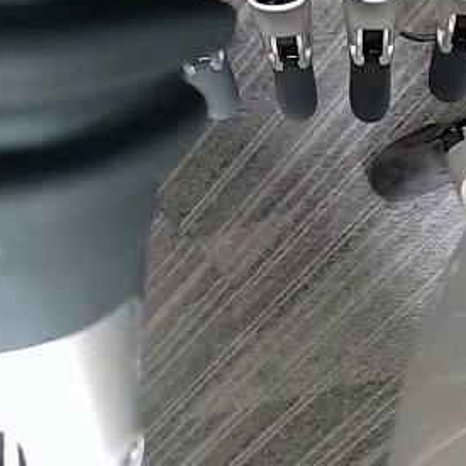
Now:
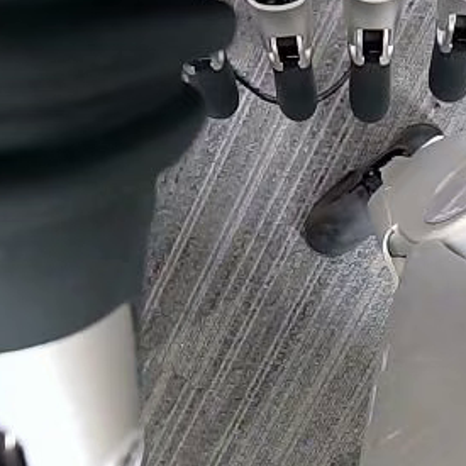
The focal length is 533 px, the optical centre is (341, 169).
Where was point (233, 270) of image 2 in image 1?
[292, 186]
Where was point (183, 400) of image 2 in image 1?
[215, 292]
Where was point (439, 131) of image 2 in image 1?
out of view
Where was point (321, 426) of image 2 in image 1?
[331, 353]
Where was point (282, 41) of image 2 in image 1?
on the gripper
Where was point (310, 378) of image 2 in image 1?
[335, 307]
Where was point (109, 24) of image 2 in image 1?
on the gripper
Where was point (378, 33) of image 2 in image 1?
on the gripper
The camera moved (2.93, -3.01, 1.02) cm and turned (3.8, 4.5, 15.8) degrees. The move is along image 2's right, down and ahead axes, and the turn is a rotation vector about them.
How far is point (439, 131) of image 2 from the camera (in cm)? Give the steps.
In image 1: out of view, so can't triangulate
Depth ≈ 53.7 cm
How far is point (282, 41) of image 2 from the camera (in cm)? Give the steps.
In image 1: it moves with the camera, so can't triangulate
Depth ≈ 17.1 cm
